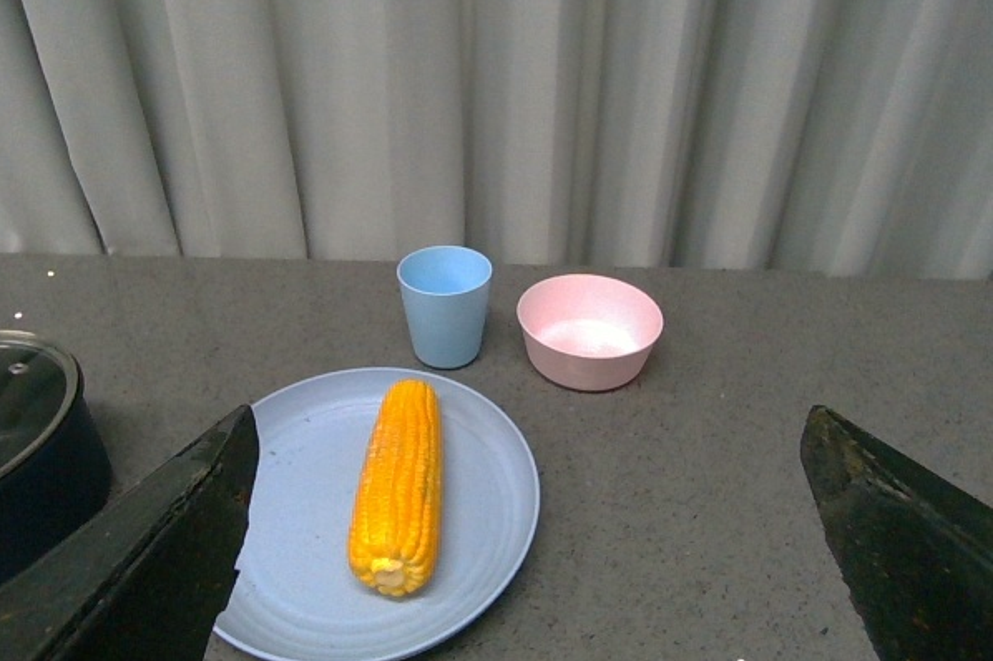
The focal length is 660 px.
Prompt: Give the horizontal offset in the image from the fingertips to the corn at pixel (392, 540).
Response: 1.8 inches to the left.

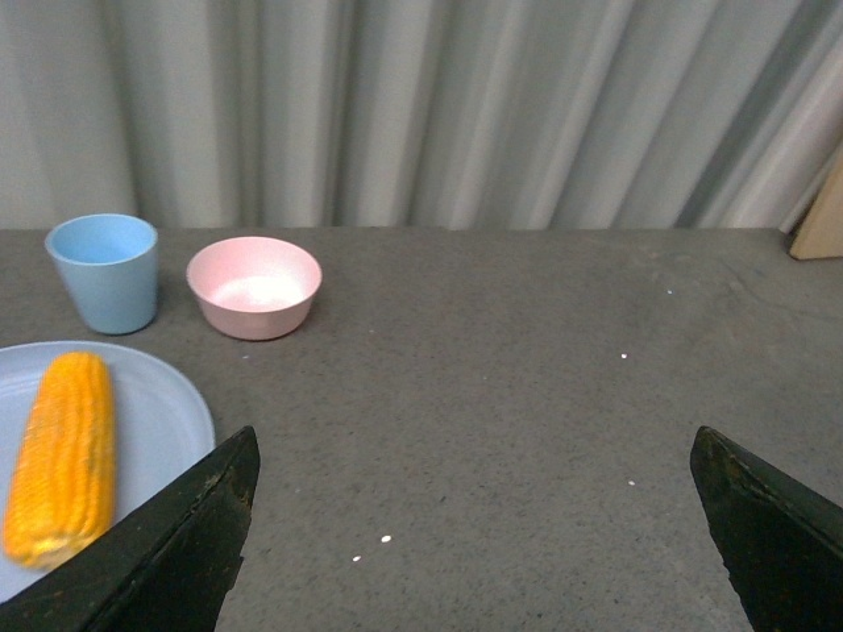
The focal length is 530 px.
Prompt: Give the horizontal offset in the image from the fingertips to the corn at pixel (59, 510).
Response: 8.0 inches to the left.

